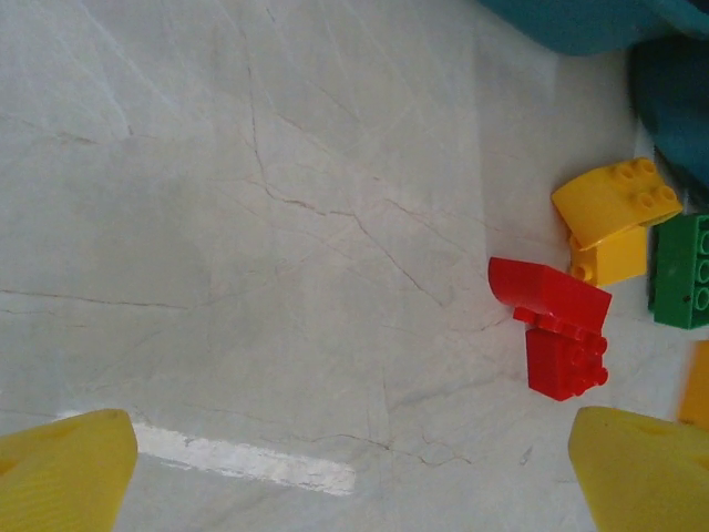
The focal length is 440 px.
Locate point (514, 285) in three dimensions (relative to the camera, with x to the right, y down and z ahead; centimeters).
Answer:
(7.3, 0.8, 19.0)

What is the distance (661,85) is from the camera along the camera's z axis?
0.213 meters

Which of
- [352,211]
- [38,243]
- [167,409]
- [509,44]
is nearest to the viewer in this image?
[38,243]

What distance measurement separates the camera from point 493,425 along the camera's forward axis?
0.715ft

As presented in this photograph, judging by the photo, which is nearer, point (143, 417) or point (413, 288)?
point (143, 417)

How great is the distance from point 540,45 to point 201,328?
0.194m

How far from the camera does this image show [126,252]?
5.51 inches

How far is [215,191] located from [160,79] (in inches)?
1.52

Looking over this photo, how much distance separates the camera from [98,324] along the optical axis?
0.139 meters

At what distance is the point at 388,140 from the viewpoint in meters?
0.174

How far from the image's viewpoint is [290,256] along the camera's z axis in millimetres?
163

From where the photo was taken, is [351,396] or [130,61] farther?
[351,396]

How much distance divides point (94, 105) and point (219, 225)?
5.2cm

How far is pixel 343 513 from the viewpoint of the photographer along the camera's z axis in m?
0.187

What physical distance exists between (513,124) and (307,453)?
0.171 metres

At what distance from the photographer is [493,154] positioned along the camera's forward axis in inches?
7.77

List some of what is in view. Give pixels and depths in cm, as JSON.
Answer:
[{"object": "red legos", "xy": [551, 297], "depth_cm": 17.9}]

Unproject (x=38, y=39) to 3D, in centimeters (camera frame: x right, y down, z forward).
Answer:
(-8.9, -6.6, 12.4)
